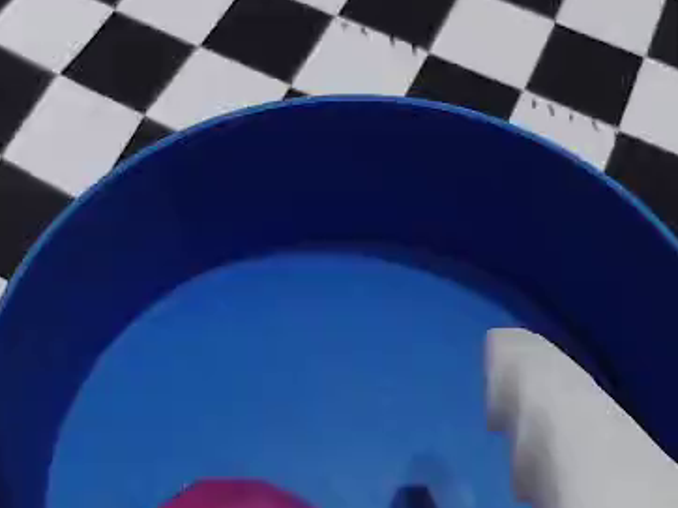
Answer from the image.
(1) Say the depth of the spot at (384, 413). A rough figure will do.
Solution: 6 inches, roughly.
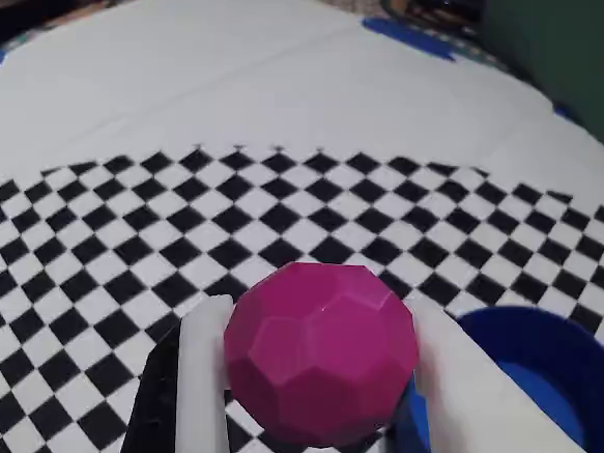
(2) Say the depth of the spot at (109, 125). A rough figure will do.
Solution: 16 inches, roughly.
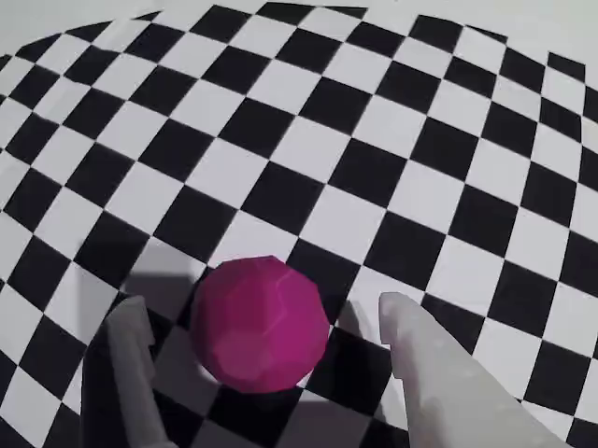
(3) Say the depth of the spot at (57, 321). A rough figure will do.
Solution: 5 inches, roughly.
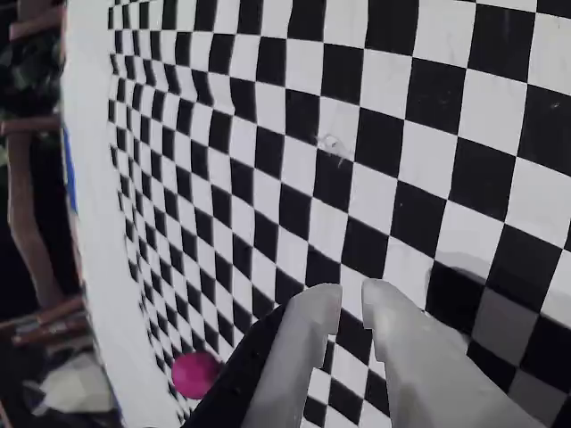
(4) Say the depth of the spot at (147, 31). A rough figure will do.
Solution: 11 inches, roughly.
